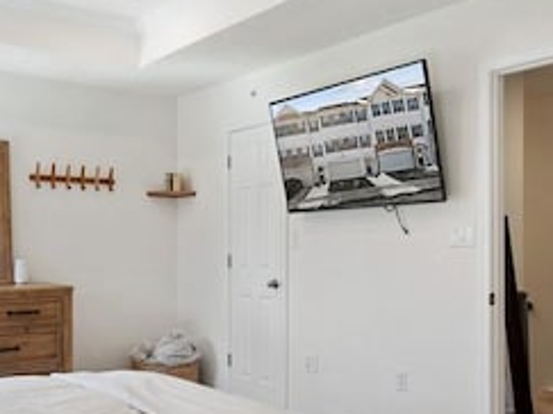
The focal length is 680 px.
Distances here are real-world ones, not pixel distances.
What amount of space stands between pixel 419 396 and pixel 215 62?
246cm

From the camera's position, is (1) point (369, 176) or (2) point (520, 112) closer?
(1) point (369, 176)

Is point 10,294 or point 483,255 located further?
point 10,294

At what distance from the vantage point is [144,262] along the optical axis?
5.36 meters

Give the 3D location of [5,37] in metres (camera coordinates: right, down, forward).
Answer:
(-1.62, -1.00, 4.15)

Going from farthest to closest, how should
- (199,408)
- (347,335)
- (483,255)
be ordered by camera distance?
(347,335), (483,255), (199,408)

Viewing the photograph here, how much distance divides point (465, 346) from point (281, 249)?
4.97 feet

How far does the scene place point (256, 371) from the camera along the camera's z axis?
4727 mm

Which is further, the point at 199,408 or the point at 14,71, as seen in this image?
the point at 14,71

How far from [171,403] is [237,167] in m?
2.76

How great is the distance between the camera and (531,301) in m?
5.65

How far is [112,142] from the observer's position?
525 cm

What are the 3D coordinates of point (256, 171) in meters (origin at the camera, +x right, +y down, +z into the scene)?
(-0.14, -0.23, 4.80)

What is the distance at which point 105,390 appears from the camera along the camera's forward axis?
2637mm

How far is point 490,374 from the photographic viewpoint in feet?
10.9

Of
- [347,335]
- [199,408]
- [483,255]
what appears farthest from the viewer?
[347,335]

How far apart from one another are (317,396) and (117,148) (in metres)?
2.43

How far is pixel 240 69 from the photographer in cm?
475

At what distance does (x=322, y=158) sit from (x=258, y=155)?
2.75 ft

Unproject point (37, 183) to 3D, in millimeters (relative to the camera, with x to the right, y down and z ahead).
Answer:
(-1694, -158, 4851)

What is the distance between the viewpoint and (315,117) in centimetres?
404

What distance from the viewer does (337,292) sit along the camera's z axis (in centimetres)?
416

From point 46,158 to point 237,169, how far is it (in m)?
1.37
